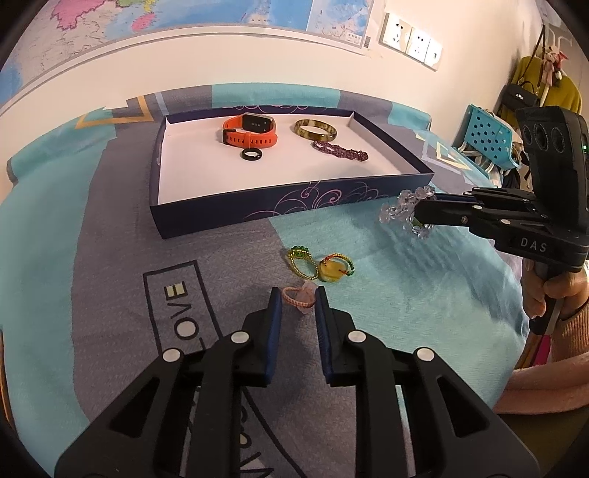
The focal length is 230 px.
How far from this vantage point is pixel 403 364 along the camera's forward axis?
0.219 ft

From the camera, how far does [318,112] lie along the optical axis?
0.314m

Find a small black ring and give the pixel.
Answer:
(252,154)

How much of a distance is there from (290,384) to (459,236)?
0.779ft

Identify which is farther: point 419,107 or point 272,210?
point 419,107

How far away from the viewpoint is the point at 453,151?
43.8 centimetres

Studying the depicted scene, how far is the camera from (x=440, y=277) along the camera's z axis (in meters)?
0.169

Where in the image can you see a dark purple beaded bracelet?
(341, 151)

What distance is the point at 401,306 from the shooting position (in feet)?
0.475

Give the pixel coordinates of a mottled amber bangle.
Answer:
(316, 129)

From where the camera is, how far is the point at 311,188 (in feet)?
0.561

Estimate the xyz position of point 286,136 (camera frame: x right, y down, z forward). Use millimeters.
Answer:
(-13, -130, 276)

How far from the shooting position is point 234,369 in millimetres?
65

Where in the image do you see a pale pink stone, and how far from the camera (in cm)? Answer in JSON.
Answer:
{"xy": [299, 297], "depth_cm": 13.4}

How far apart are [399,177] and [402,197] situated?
5.7 centimetres

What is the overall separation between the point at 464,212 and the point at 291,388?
15.5 cm

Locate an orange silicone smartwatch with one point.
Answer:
(250, 132)

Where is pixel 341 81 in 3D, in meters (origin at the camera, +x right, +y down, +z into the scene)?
(0.093, -0.323, 0.386)

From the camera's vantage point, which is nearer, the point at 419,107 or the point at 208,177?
the point at 208,177

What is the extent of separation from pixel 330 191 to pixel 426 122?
606 mm

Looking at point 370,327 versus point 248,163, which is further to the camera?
point 248,163

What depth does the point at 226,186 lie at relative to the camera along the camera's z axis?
19.1cm
